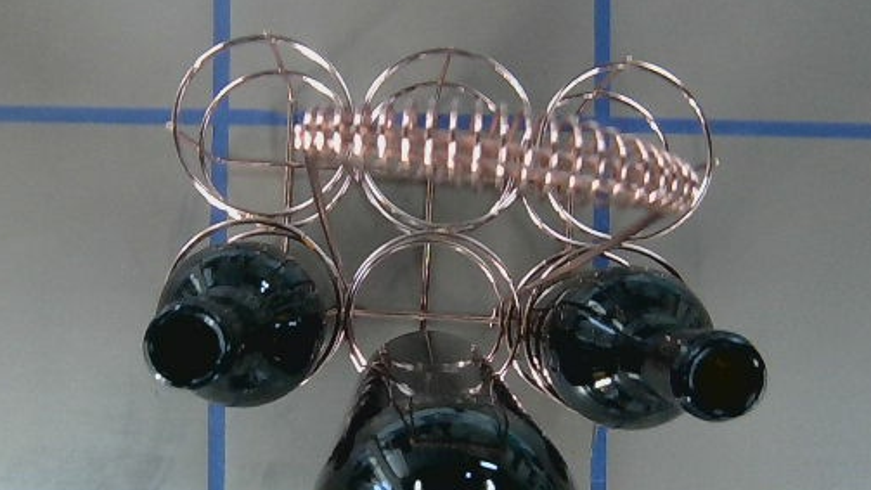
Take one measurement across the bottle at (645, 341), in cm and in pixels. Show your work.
Actual span ≈ 6.5 cm
Opposite edges: (639, 270), (653, 425)
Apparent span = sqrt((653 - 639)^2 + (425 - 270)^2) = 156 px
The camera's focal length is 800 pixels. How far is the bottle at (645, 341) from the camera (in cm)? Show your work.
Distance = focal length * actual span / apparent span = 800 * 6.5 / 156 = 33.3 cm
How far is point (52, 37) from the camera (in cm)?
48.8
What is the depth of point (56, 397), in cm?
49.1
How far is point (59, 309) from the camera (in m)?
0.491
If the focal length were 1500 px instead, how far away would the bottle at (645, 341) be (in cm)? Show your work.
Distance = focal length * actual span / apparent span = 1500 * 6.5 / 156 = 62.5 cm
